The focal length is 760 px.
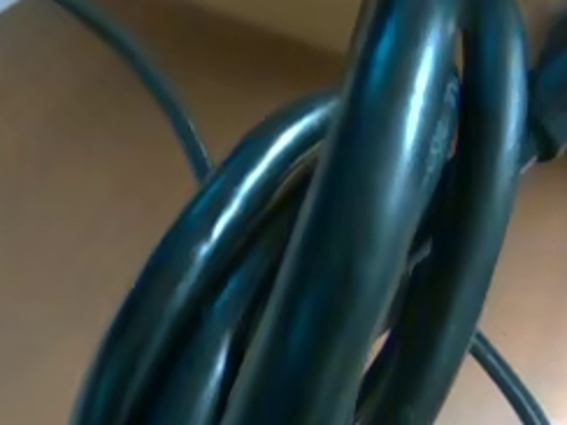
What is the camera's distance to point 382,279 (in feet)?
0.216

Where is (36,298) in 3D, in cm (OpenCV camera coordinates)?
(-18.6, 6.4, 54.3)

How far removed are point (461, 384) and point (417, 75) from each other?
1.794 ft

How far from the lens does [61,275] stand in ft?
1.859

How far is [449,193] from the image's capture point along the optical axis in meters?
0.082

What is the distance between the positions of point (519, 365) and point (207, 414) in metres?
0.577

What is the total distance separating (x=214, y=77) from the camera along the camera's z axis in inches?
32.08

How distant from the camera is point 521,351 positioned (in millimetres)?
622

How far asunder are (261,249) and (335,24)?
2.763 ft

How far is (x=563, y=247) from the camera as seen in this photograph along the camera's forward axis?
730mm

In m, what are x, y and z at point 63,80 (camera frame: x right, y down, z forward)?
(-0.225, -0.136, 0.755)

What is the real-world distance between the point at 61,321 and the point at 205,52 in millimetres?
412

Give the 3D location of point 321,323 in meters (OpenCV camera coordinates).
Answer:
(0.003, 0.009, 0.064)

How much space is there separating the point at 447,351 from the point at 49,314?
49.3 cm

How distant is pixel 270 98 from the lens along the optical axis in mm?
806

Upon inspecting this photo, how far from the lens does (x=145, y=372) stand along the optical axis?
7.4 cm

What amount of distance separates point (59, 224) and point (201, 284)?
1.825 feet

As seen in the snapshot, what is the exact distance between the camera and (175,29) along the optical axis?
0.872 m
